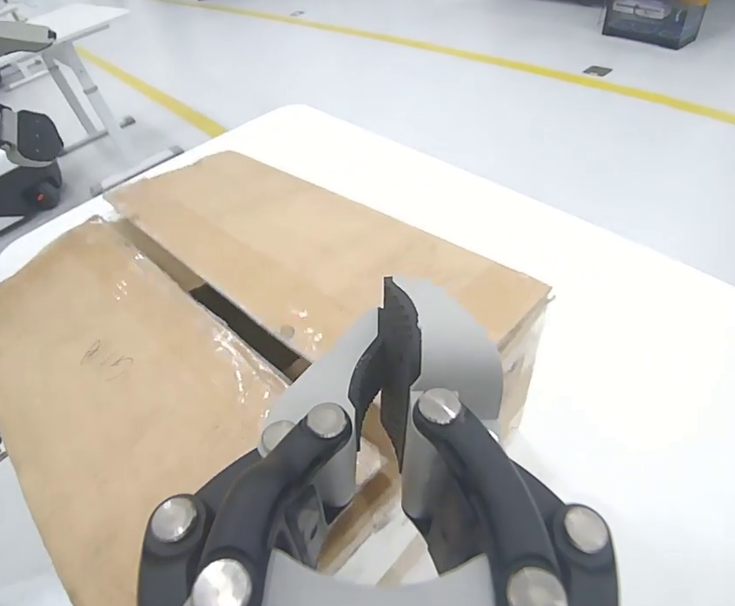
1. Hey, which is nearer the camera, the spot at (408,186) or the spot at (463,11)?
The spot at (408,186).
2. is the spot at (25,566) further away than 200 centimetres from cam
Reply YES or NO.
NO.
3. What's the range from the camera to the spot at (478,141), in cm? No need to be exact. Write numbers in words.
One hundred seventy-nine centimetres.
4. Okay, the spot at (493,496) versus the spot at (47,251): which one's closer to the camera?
The spot at (493,496).
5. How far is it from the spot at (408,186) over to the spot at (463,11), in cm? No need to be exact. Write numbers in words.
Three hundred thirteen centimetres.
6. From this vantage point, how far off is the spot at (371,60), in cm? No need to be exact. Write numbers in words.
Two hundred fifty-nine centimetres.
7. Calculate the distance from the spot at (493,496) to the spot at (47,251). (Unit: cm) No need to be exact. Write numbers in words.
Thirty-eight centimetres.
